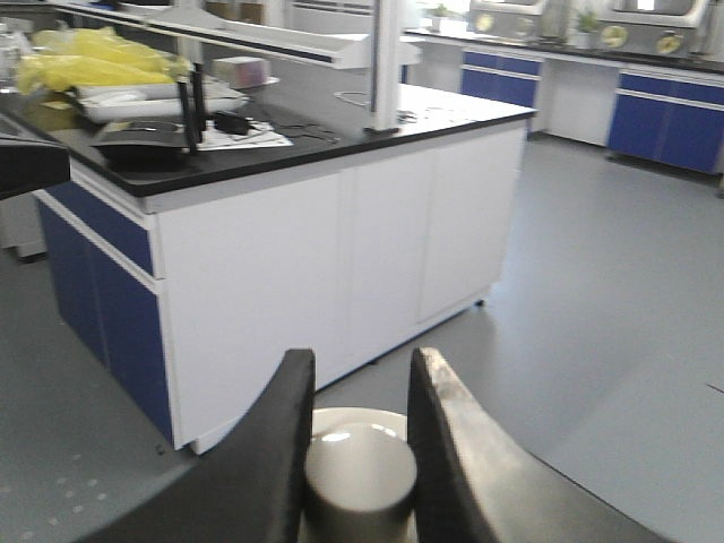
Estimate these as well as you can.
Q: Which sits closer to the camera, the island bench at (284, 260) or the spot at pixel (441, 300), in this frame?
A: The island bench at (284, 260).
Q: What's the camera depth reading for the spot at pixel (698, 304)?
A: 7.7 feet.
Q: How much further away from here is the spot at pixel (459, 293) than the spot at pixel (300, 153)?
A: 2.6 feet.
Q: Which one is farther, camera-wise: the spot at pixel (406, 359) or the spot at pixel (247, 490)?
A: The spot at pixel (406, 359).
